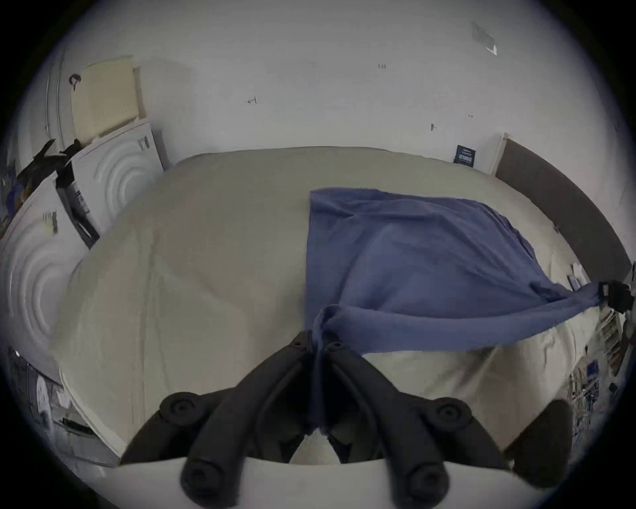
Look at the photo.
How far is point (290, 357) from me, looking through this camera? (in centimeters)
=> 8.1 cm
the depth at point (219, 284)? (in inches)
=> 10.1 in
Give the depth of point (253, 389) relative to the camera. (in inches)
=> 2.2 in
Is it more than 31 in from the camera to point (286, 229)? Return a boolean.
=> False
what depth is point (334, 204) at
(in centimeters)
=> 36.6 cm
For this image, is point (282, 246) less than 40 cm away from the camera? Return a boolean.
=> True
